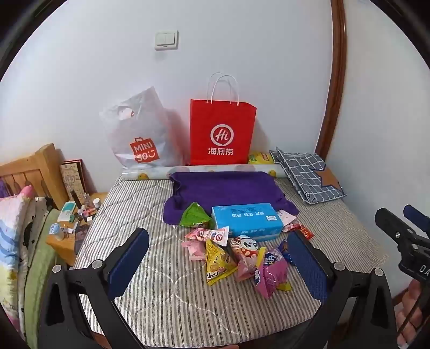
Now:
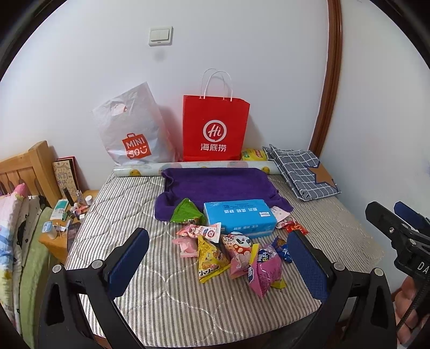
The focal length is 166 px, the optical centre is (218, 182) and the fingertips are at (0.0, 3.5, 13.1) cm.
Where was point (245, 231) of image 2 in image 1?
[252, 235]
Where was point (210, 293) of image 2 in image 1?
[217, 295]
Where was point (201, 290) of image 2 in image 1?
[209, 292]
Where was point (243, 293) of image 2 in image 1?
[250, 295]
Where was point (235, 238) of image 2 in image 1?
[242, 241]
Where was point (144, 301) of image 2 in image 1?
[152, 302]
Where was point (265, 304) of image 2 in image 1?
[271, 306]
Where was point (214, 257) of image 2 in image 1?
[222, 260]
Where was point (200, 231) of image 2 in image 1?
[208, 234]
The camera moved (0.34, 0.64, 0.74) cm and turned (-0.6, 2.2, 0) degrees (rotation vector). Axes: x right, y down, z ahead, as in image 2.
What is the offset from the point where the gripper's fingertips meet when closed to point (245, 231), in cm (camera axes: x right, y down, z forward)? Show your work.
Match in image 1: (252, 235)
Lens distortion: small
With the camera's turn undone = (252, 235) rotated by (0.6, -2.2, 0) degrees = (245, 233)
Parallax in y = 233 - 231 = 2 px, too small to triangulate
Depth by eye ≈ 35.2 cm
Right of the camera ≈ 5.9 cm
Down from the camera ≈ 10.8 cm
Offset = (right, down, depth) - fingertips = (5.9, 10.8, 35.2) - (0.0, 3.5, 13.1) = (5.9, 7.3, 22.1) cm
If I closed now, would that point be between the fingertips? no
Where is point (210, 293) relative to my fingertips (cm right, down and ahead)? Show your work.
Match in image 1: (217, 295)
Lens distortion: too large to triangulate
Depth by eye ≈ 25.2 cm
Right of the camera ≈ -1.5 cm
Down from the camera ≈ 20.1 cm
Offset = (right, down, depth) - fingertips = (-1.5, 20.1, 25.2) - (0.0, 3.5, 13.1) = (-1.5, 16.6, 12.1) cm
If I closed now, would that point be between the fingertips? no
